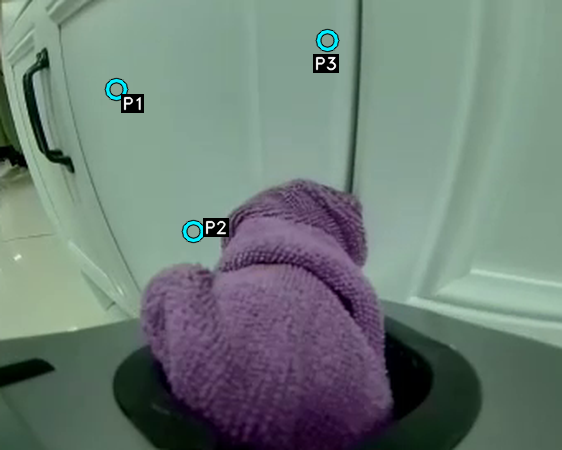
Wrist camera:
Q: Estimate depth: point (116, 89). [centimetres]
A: 12.0 centimeters.
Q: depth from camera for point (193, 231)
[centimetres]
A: 15.0 centimeters.
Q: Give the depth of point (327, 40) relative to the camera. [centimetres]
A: 5.6 centimeters.
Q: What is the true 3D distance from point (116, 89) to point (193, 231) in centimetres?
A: 9.9 centimeters.
